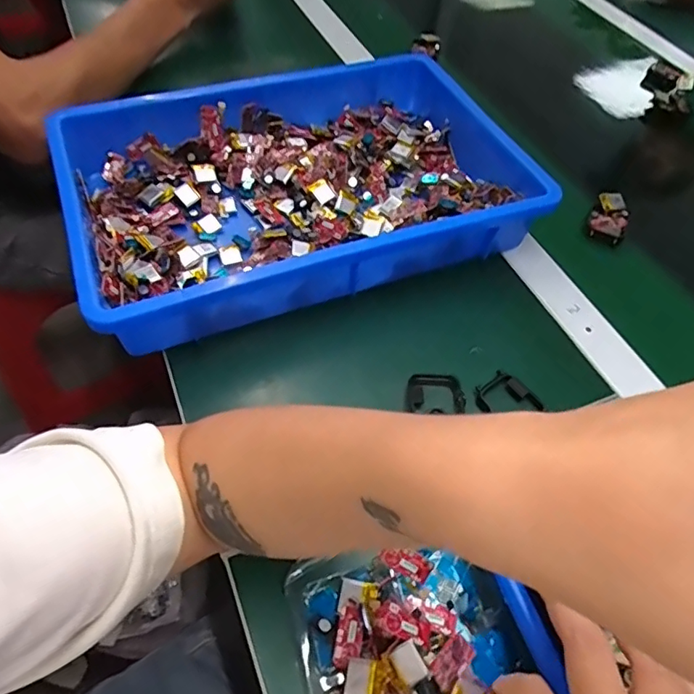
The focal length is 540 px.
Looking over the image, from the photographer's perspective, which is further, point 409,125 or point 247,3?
point 247,3

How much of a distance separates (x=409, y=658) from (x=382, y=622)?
0.069 feet

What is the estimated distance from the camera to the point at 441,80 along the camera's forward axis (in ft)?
1.691

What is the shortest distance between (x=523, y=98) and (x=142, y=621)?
1385mm

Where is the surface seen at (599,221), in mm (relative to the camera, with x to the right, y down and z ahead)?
(234, -116, 499)

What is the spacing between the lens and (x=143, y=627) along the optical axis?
736 mm

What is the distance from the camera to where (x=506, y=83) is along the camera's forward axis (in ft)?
4.373

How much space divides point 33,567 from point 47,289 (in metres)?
0.852

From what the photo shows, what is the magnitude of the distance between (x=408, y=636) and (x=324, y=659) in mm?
48

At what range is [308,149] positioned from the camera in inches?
19.43

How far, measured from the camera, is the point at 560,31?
1247mm

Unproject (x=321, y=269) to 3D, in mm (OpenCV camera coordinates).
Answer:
(-18, -53, 371)

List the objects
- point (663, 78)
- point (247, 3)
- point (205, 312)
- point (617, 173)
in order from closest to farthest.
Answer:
point (205, 312), point (663, 78), point (247, 3), point (617, 173)

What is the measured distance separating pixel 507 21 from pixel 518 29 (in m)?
0.035

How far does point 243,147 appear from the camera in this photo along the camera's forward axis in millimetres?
487

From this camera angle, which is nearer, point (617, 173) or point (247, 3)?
point (247, 3)

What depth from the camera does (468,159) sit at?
1.709 ft

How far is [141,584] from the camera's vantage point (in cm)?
22.3

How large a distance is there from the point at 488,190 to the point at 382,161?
0.332 feet

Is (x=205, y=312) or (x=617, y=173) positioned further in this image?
(x=617, y=173)

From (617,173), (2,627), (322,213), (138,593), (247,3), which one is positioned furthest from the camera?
(617,173)

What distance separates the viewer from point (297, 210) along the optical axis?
1.533 ft

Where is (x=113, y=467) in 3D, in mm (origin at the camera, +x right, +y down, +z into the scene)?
(-98, 51, 226)
